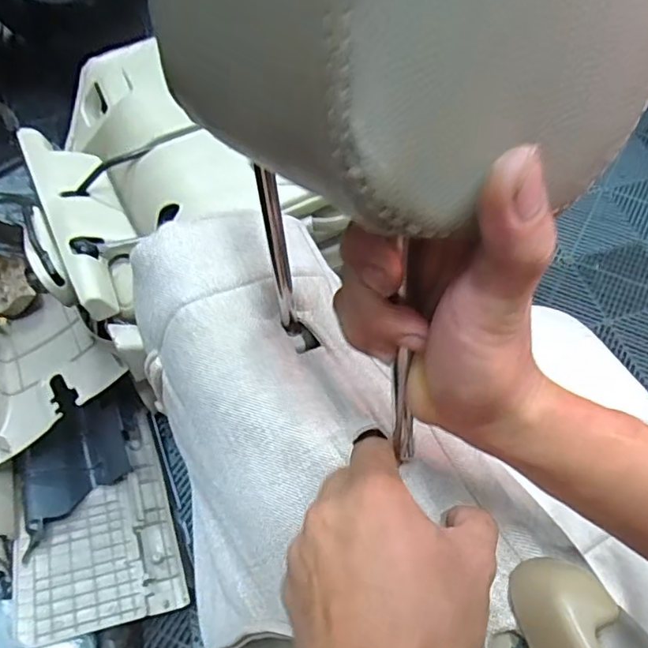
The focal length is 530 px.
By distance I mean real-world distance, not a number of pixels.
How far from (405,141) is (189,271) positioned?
0.27 m

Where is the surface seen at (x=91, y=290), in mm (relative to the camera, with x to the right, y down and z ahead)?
(-296, -33, 781)

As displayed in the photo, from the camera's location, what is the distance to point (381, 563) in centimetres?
19.5

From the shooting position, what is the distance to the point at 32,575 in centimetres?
86.9

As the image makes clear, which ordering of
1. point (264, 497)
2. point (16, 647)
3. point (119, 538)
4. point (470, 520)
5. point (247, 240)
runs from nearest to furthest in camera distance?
point (470, 520), point (264, 497), point (247, 240), point (16, 647), point (119, 538)

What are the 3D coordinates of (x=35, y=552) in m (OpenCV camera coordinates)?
(-0.459, 0.380, 0.901)

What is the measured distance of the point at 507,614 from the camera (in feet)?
0.79

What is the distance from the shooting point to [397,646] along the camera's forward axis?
0.17 metres

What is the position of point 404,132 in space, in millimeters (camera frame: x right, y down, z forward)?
(24, -51, 155)

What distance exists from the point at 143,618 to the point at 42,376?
45.6 cm

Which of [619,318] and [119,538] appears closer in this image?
[119,538]

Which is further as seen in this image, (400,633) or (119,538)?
(119,538)

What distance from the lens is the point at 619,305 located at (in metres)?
1.15

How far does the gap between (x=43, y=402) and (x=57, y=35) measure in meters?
1.03

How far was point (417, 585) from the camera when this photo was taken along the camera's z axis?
0.626 feet

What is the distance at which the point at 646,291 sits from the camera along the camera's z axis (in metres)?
1.16

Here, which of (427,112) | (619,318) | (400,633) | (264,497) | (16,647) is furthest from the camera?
(619,318)

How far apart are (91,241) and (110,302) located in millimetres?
115

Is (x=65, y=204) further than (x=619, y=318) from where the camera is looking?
No

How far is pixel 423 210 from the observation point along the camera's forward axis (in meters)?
0.17

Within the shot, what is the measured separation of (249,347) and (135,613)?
690mm

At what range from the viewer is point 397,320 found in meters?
0.22

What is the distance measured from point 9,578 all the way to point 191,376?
0.72 meters
